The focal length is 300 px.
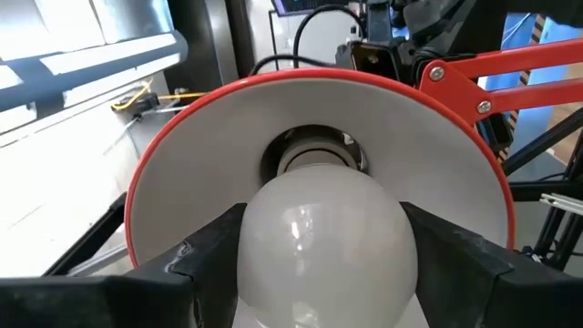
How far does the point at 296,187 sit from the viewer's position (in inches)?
3.74

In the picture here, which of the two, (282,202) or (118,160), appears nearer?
(282,202)

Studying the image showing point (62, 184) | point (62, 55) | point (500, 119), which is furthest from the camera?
point (62, 184)

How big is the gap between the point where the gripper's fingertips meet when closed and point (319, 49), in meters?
2.533

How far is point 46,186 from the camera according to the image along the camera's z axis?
6.233ft

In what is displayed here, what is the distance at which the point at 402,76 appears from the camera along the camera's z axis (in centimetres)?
23.3

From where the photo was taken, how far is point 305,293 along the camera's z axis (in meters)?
0.080

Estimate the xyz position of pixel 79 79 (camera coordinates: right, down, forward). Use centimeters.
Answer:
(-93.0, -36.2, 124.7)

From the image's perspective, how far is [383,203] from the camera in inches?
3.60

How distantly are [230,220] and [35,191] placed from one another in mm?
2401

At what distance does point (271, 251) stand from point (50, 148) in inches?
98.89

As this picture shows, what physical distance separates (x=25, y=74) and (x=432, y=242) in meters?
1.435

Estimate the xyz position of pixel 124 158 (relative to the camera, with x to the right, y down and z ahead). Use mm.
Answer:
(-1497, -55, 2536)

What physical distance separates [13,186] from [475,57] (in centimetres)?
237.4

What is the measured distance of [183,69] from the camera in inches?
112.24

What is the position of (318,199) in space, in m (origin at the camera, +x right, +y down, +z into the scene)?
(0.006, 0.011, 0.089)

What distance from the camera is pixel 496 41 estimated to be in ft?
0.597

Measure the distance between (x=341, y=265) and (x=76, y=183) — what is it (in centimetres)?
257.6

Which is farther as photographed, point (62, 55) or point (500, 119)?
point (62, 55)

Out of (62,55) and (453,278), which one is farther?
(62,55)

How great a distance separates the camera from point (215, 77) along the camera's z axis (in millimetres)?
2836

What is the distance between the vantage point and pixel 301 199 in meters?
0.090

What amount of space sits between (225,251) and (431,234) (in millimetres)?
56

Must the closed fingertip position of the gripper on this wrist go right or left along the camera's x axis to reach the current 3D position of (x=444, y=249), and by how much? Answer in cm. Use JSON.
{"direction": "right", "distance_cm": 2.7}

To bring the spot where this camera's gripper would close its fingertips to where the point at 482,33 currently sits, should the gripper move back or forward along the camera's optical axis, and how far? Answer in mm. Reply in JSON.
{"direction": "forward", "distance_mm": 69}

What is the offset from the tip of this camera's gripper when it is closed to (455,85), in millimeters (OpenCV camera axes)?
(84, -66, 66)

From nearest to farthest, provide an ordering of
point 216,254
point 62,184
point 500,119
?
1. point 216,254
2. point 500,119
3. point 62,184
